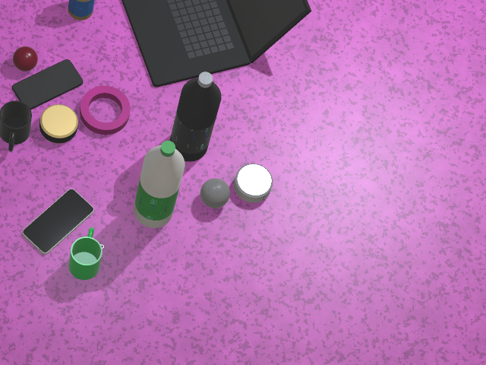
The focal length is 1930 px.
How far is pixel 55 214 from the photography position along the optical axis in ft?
13.92

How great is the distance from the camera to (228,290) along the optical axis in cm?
423.1

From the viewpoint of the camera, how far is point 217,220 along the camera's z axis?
169.31 inches

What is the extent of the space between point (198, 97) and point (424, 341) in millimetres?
734

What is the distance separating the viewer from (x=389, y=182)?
4.41 m

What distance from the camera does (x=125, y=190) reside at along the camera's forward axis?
430.1 cm

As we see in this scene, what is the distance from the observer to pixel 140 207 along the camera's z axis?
421.6 centimetres

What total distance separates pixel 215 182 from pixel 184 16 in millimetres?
460

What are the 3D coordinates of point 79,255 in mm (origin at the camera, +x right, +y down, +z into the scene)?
(-357, 158, 4213)

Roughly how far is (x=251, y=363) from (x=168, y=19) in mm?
858

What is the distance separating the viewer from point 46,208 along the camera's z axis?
425.4 centimetres

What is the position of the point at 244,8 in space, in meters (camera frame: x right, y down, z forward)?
(0.003, -0.404, 4.494)

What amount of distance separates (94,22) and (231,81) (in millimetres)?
348

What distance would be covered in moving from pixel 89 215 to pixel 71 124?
0.22 metres

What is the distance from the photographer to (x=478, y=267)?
14.248 ft

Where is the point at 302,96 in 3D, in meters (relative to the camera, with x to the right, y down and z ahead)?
(0.138, -0.200, 4.470)

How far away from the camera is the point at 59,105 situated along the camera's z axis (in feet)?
14.21

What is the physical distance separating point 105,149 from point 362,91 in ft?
2.04
